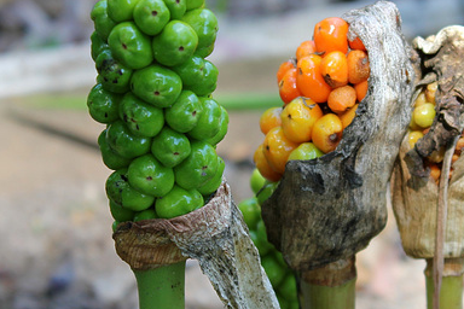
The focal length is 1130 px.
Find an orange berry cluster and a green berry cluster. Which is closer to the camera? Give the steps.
Orange berry cluster: at (313, 98), depth ≈ 25.5 cm
Green berry cluster: at (157, 95), depth ≈ 22.8 cm
Depths: 22.8 < 25.5
Answer: green berry cluster
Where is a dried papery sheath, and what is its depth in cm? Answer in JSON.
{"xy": [359, 161], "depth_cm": 25.2}
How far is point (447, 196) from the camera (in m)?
0.263
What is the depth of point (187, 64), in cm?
23.2
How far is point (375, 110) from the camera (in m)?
0.251
